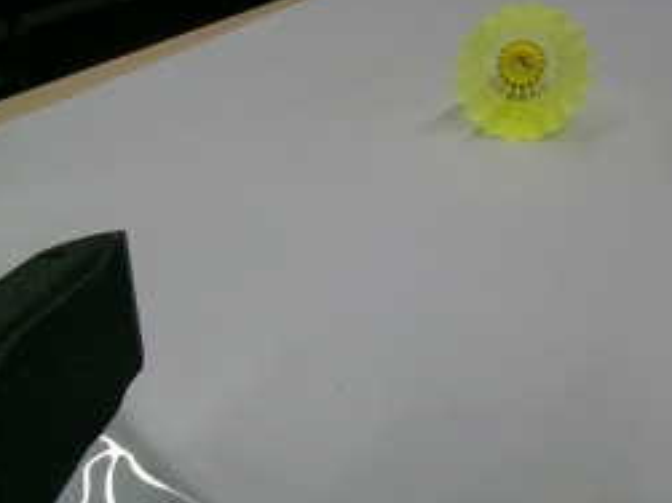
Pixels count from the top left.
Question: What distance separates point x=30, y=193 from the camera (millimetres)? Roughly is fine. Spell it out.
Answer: two hundred eighty-nine millimetres

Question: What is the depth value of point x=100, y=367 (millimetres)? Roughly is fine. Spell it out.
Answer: eighty-three millimetres

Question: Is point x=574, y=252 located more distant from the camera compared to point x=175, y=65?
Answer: no

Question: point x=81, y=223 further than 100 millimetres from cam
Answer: yes

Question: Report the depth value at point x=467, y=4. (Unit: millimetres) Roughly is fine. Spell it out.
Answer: four hundred seventy millimetres

